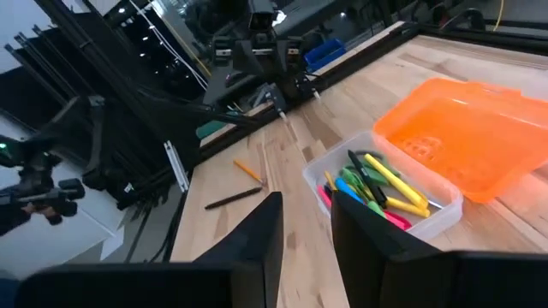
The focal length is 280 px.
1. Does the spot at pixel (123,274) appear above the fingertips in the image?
No.
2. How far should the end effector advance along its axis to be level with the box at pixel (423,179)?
21.5 centimeters.
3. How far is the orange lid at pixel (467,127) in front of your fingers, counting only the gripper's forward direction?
27.6 centimeters.
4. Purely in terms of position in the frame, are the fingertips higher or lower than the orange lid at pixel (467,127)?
Lower.
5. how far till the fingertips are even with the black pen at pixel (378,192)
22.9 centimeters.
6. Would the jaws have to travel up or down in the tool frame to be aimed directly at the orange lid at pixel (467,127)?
Down.
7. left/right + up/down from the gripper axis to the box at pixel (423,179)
16.7 centimeters right and 9.3 centimeters down.
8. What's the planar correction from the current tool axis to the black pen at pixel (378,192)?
11.8 centimeters right and 12.0 centimeters down.
